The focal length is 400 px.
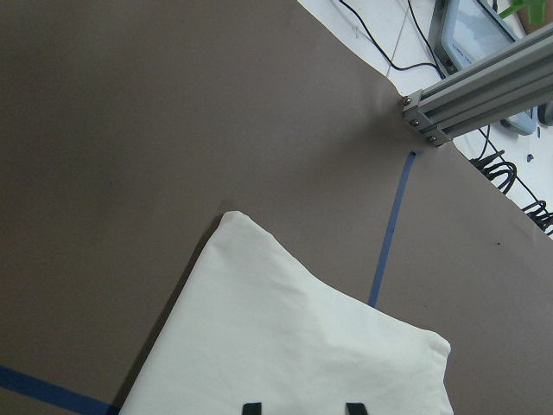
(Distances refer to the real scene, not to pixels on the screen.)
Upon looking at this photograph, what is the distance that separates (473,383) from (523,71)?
1.075 ft

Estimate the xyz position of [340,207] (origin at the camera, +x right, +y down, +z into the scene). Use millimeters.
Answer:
(61, -2, 388)

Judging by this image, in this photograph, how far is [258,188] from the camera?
343 millimetres

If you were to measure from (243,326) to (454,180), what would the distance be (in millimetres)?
338

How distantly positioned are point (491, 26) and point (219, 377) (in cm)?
87.5

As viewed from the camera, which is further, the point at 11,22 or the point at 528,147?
the point at 528,147

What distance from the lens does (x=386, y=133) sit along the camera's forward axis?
0.45 m

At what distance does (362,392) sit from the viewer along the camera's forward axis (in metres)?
0.36

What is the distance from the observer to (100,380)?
9.83 inches

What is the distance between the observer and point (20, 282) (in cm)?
23.8

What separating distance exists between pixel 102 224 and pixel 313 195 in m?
0.18

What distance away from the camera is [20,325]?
233 mm

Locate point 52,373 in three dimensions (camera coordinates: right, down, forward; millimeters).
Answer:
(-133, 97, 237)

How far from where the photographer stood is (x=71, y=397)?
23.9cm

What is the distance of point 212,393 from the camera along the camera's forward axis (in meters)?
0.28

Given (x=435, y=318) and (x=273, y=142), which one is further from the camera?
(x=435, y=318)

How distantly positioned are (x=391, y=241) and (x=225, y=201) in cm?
19.0

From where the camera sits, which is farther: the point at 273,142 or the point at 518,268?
the point at 518,268

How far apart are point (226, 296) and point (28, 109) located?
186 mm

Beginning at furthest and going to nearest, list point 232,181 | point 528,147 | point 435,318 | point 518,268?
point 528,147
point 518,268
point 435,318
point 232,181

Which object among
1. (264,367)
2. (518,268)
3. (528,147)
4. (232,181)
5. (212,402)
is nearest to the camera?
(212,402)

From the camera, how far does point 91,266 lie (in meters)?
0.26

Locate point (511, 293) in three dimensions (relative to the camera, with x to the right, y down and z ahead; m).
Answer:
(0.305, 0.109, 0.520)
